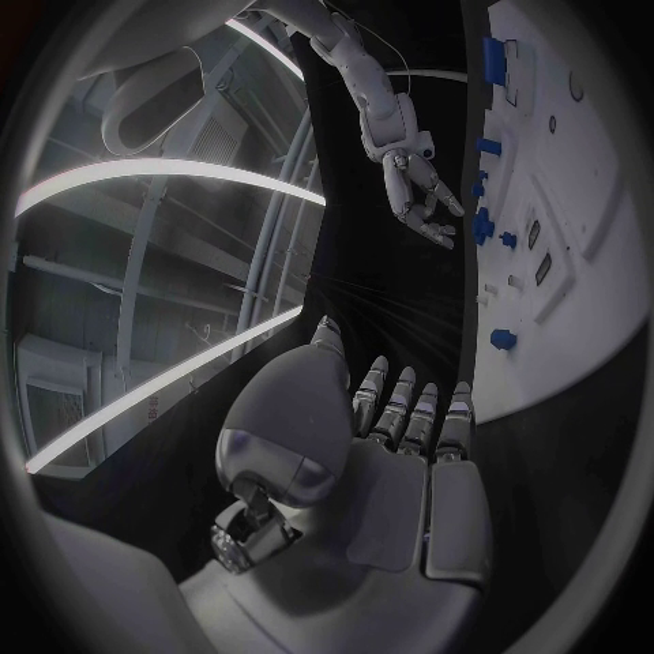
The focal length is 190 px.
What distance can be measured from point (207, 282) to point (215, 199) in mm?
853

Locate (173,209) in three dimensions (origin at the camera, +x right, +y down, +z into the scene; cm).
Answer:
(-171.9, -105.2, 145.8)

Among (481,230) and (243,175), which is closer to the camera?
(481,230)

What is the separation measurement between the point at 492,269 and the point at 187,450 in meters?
0.988

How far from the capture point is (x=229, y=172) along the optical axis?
1268 millimetres

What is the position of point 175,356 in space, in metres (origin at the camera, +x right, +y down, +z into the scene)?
(-1.850, 0.265, 1.766)

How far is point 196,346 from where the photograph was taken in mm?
1973

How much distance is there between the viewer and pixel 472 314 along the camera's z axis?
261 mm

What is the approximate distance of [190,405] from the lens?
2.377 feet

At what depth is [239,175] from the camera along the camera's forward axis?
1.344m

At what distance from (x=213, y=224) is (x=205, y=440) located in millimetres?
2117

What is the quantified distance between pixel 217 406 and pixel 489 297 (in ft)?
3.226

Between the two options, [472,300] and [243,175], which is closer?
[472,300]

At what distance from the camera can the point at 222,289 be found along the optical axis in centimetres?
210.9

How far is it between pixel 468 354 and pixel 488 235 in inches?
5.88

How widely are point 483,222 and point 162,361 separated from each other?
2650 millimetres

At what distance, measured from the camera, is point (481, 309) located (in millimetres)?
205

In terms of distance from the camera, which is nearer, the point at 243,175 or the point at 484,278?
the point at 484,278

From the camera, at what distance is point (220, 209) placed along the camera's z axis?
76.36 inches

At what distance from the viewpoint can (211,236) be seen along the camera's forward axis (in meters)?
1.929

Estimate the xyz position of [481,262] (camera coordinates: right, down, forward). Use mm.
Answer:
(233, -82, 224)
